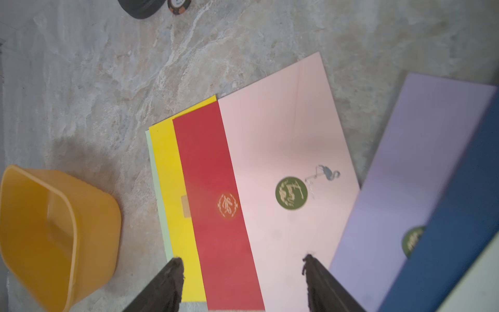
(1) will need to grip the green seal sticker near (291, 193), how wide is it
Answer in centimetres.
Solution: around 3.1cm
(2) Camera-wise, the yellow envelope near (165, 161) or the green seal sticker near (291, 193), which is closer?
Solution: the green seal sticker
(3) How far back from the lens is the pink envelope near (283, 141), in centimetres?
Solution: around 17.9cm
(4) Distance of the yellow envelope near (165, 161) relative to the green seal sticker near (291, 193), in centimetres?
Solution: around 17.2cm
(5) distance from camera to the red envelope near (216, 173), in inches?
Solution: around 8.3in
